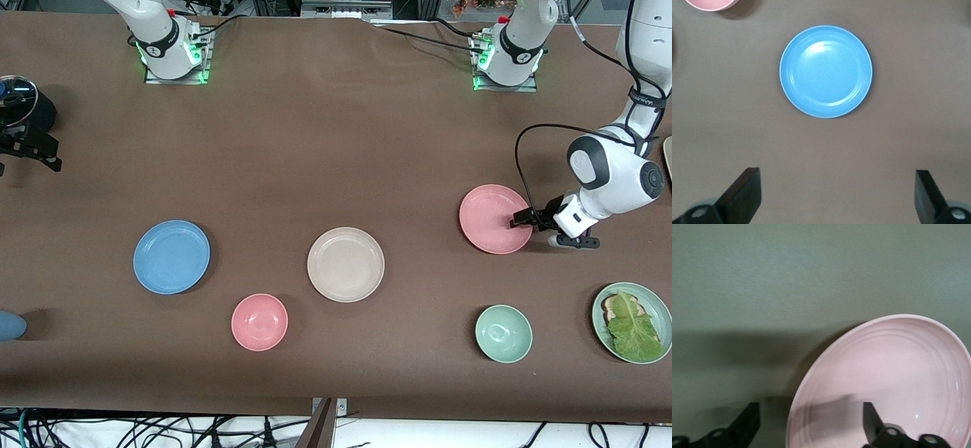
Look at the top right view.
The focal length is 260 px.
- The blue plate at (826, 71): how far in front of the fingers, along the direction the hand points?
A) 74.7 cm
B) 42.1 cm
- B)
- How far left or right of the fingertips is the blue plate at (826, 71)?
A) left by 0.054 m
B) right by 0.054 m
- A)
